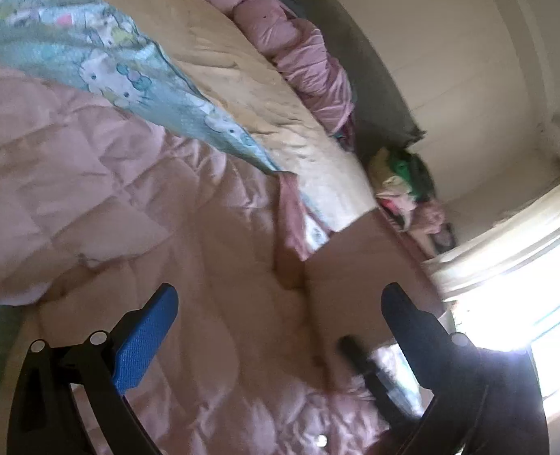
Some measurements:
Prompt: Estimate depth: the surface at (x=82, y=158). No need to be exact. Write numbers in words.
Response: twelve centimetres

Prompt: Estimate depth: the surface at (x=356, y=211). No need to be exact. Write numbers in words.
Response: ninety-two centimetres

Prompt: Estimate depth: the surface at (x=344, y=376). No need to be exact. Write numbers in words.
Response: twenty centimetres

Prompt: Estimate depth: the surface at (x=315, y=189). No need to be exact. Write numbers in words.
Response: sixty centimetres

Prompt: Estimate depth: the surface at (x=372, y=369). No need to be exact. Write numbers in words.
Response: seventeen centimetres

